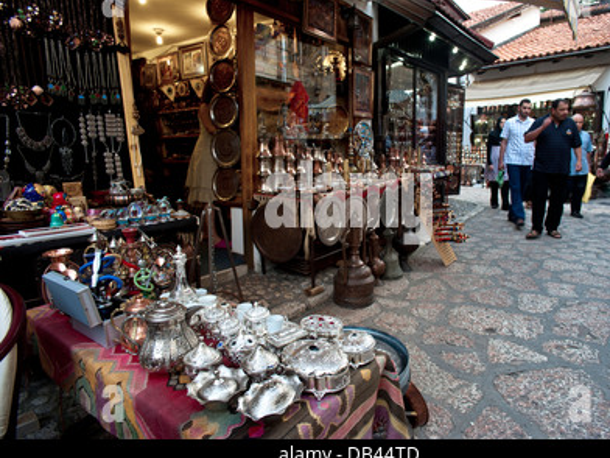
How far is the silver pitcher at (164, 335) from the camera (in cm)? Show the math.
Endpoints: (168, 299), (168, 372)
Actual size ≈ 25.2 cm
Size in pixels = 372 − 299 = 73 px
Focal length ≈ 380 px
Distance = focal length × actual size / size in pixels = 380 × 25.2 / 73 = 131.2 cm
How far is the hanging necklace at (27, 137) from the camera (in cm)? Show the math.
Endpoints: (15, 113), (52, 145)
Actual size ≈ 35.5 cm
Size in pixels = √((52 − 15)² + (145 − 113)²) = 49 px
Distance = focal length × actual size / size in pixels = 380 × 35.5 / 49 = 275.3 cm
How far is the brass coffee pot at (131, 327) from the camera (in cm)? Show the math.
Endpoints: (140, 294), (129, 353)
Actual size ≈ 23.6 cm
Size in pixels = √((140 − 129)² + (353 − 294)²) = 60 px
Distance = focal length × actual size / size in pixels = 380 × 23.6 / 60 = 149.5 cm
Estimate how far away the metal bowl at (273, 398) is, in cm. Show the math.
Endpoints: (237, 410), (302, 383)
Actual size ≈ 20.6 cm
Size in pixels = √((302 − 237)² + (410 − 383)²) = 70 px
Distance = focal length × actual size / size in pixels = 380 × 20.6 / 70 = 111.8 cm
